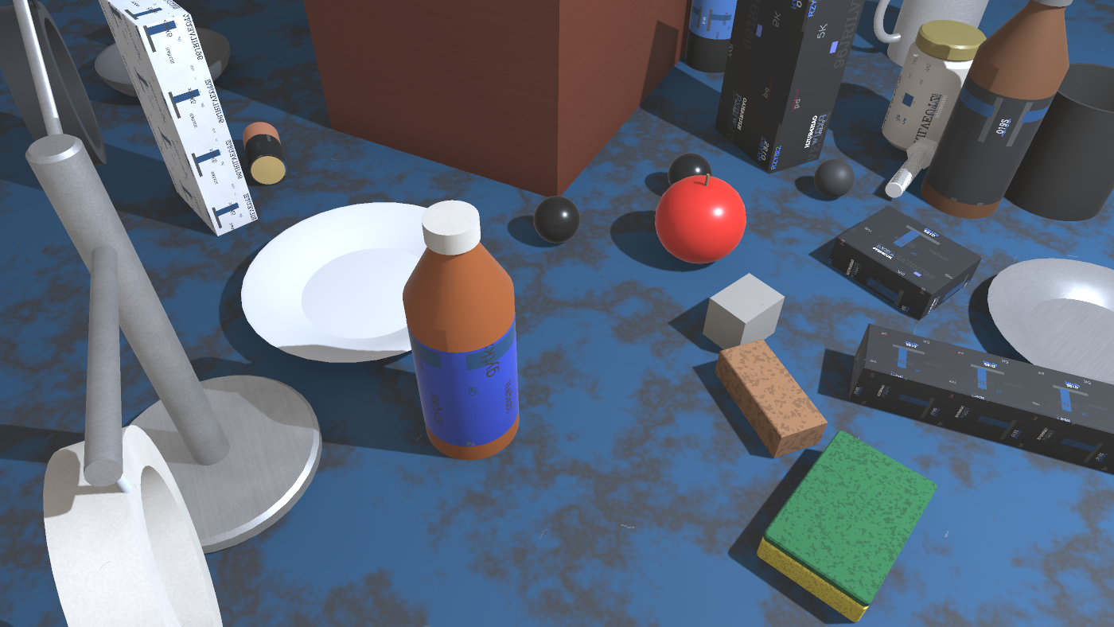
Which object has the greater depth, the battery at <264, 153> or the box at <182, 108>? I'd go with the battery.
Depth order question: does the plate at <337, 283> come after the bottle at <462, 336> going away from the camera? yes
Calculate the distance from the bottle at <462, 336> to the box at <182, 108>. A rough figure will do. Approximately 33 cm.
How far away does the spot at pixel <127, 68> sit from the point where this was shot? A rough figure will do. Its depth is about 61 cm.
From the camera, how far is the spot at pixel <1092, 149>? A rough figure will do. 64 cm, roughly.
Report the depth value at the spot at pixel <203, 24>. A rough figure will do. The spot at pixel <203, 24> sits about 96 cm away.
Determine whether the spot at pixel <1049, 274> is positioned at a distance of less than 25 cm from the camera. no
